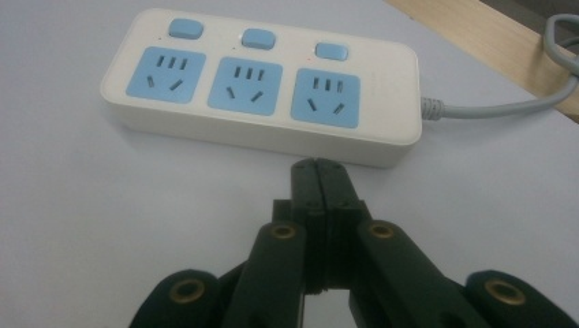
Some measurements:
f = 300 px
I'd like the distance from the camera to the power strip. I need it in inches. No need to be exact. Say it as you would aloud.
six inches
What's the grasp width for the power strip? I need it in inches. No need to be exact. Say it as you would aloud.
three inches
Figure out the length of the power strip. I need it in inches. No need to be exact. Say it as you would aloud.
seven inches
